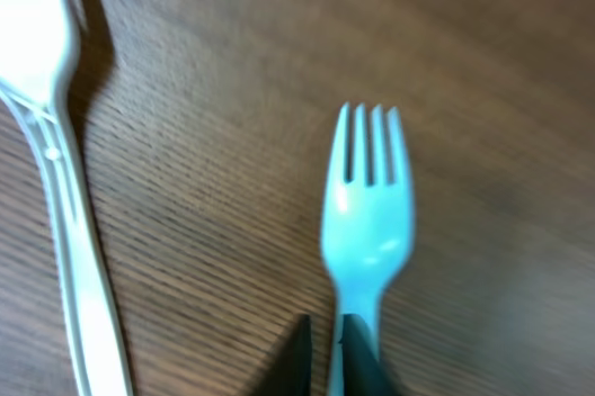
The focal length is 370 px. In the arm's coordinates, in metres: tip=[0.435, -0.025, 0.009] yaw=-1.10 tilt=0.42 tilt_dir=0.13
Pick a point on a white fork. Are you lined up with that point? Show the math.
White fork: at (367, 219)
Spot straight below the gripper: (317, 306)
Error right in the image ~ 0.014 m
Error up in the image ~ 0.028 m
Image right, in the arm's axes = (cos(yaw), sin(yaw)) = (cos(-1.10), sin(-1.10)) = (0.454, -0.891)
Image up, in the arm's axes = (-sin(yaw), cos(yaw)) = (0.891, 0.454)
Move = error right * image right + error up * image up = 0.014 * (0.454, -0.891) + 0.028 * (0.891, 0.454) = (0.031, 0.000) m
Target = tip + move = (0.435, -0.025) + (0.031, 0.000) = (0.466, -0.025) m
Distance to move = sqrt(0.031**2 + 0.000**2) = 0.031 m
Lined up (within 0.02 m)? 0.031 >= 0.02, so no
